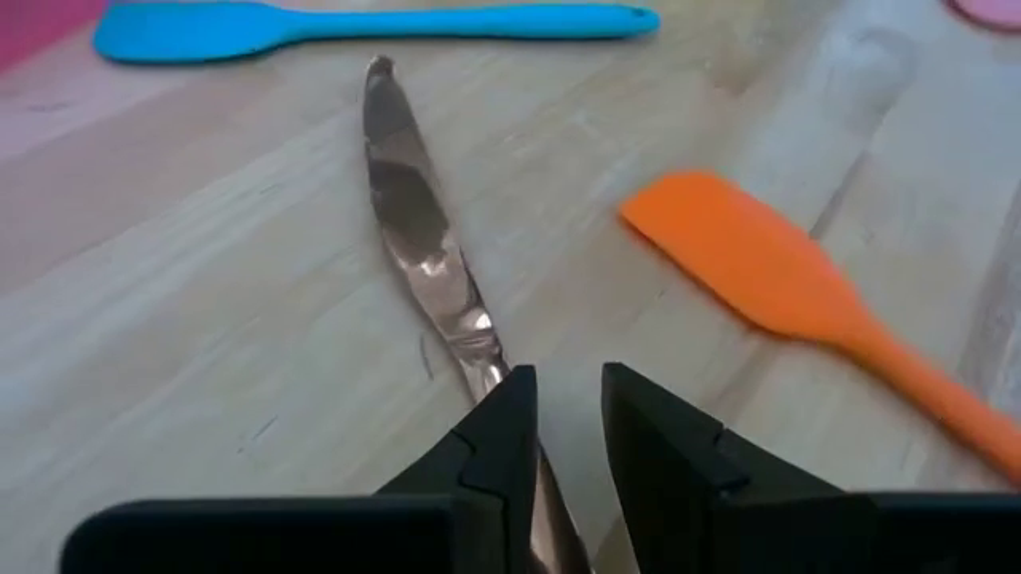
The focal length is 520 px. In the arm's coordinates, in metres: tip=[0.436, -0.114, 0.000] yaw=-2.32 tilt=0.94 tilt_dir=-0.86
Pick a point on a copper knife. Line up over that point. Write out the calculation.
Copper knife: pixel (423, 257)
Going straight down, the gripper lands at: (557, 391)
Error right in the picture ≈ -0.033 m
Error up in the picture ≈ 0.037 m
Picture right, in the arm's axes = (cos(yaw), sin(yaw)) = (cos(-2.32), sin(-2.32)) = (-0.681, -0.732)
Picture up, in the arm's axes = (-sin(yaw), cos(yaw)) = (0.732, -0.681)
Move = error right × picture right + error up × picture up = -0.033 × (-0.681, -0.732) + 0.037 × (0.732, -0.681) = (0.050, -0.001) m
New position = tip + move = (0.436, -0.114) + (0.050, -0.001) = (0.486, -0.115) m
Length of the move = √(0.050² + (-0.001)²) = 0.050 m
Lined up to begin with (within 0.02 m)? 0.050 ≥ 0.02, so no
